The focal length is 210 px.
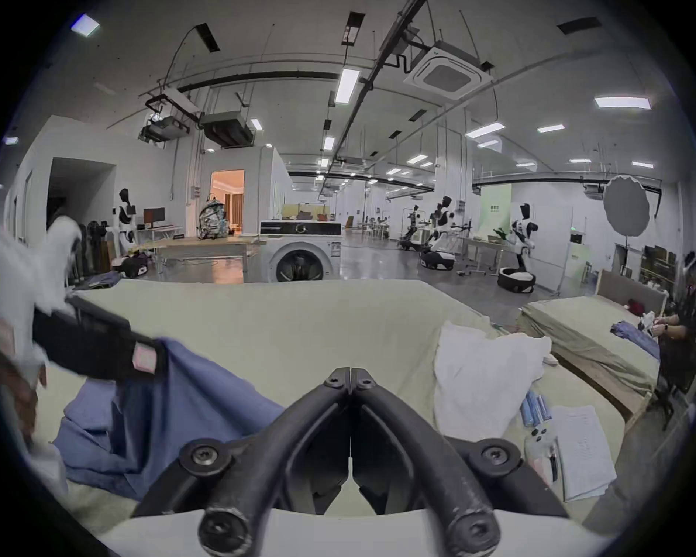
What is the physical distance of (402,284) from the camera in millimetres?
1014

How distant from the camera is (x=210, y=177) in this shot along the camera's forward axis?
5095mm

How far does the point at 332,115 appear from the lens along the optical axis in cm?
624.5

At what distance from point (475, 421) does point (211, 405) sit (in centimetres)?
43.6

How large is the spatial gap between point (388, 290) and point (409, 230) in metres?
6.240

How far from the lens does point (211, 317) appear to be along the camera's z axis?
56.5 cm

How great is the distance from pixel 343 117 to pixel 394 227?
4.716m

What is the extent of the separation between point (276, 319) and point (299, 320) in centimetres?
7.1

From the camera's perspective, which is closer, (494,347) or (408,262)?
(494,347)

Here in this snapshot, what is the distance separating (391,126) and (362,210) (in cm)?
393.5

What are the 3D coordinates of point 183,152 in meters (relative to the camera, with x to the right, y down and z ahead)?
(-4.727, -3.594, 4.077)

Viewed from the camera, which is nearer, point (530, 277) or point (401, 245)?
point (530, 277)

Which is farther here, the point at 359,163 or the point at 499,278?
the point at 359,163

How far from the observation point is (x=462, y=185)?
5.726 m

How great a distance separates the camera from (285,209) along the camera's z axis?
731.6 centimetres

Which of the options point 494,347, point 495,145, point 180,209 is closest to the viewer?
point 494,347

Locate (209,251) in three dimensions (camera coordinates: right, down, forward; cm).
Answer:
(-91.8, -18.0, 119.3)

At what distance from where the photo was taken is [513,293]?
9.563 ft

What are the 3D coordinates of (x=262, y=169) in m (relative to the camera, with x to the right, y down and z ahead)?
(-2.577, -3.264, 5.460)

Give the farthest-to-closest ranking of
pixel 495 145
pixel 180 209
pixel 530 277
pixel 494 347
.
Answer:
1. pixel 495 145
2. pixel 180 209
3. pixel 530 277
4. pixel 494 347

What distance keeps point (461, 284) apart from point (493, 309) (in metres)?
1.045

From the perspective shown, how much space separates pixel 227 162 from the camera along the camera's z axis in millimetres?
5121

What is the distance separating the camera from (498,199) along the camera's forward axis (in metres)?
3.879
